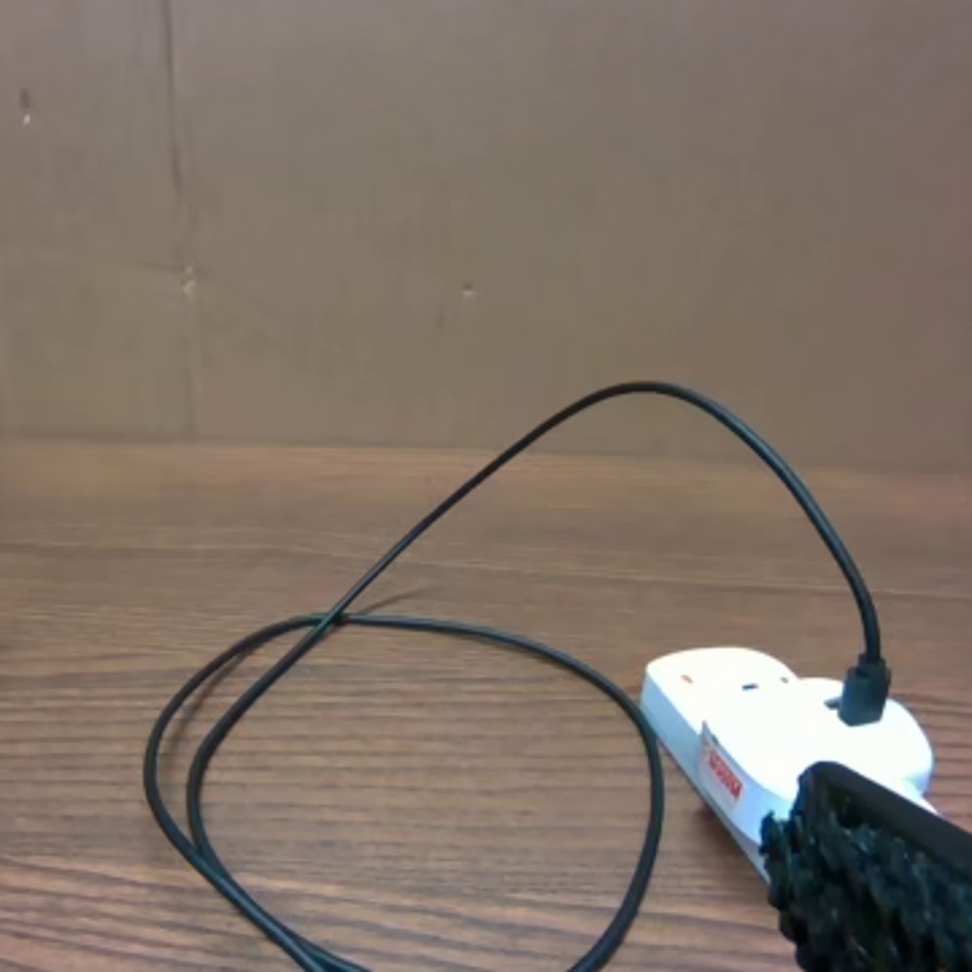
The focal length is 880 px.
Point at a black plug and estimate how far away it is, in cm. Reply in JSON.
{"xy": [870, 676], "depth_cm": 27.9}
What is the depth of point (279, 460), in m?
0.610
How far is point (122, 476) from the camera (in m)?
0.586
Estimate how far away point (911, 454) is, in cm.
60.7
